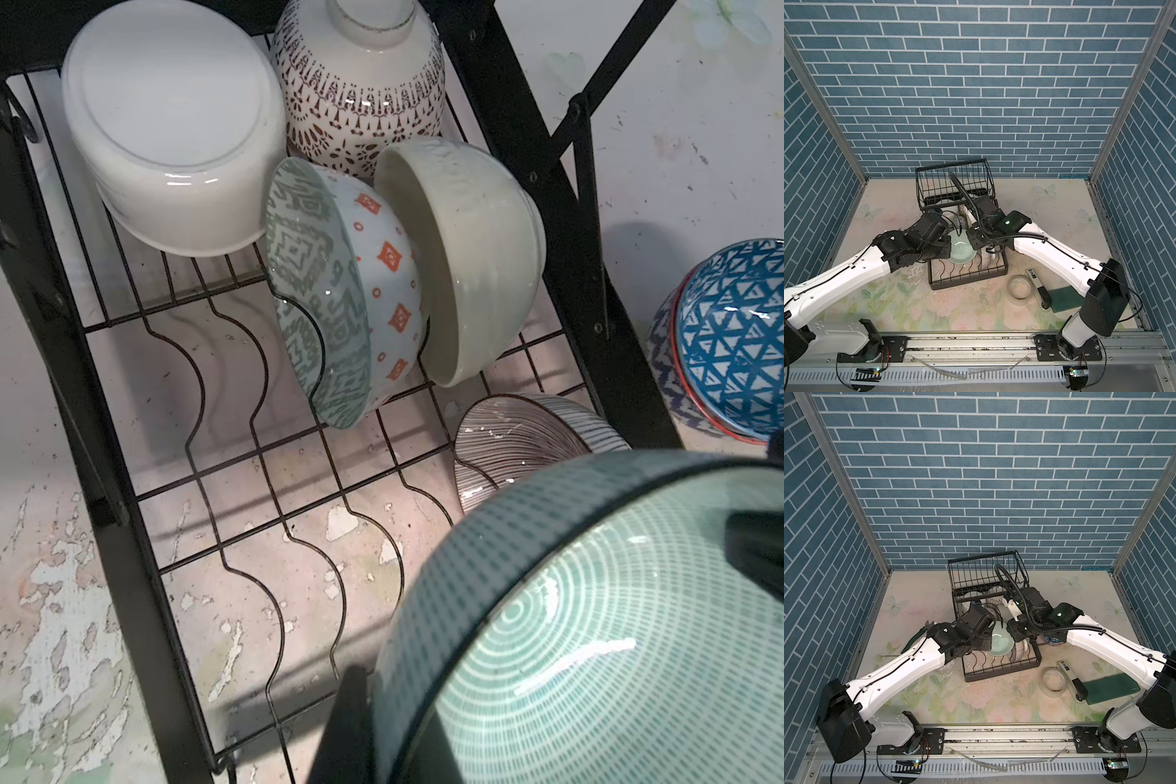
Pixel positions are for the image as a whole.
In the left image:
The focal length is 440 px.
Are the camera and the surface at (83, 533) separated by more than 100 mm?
Yes.
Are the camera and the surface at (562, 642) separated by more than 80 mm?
Yes.
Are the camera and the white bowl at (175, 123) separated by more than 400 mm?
No.
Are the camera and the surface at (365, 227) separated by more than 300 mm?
No.
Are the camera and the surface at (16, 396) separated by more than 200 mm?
Yes.
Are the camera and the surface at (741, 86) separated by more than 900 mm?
No.
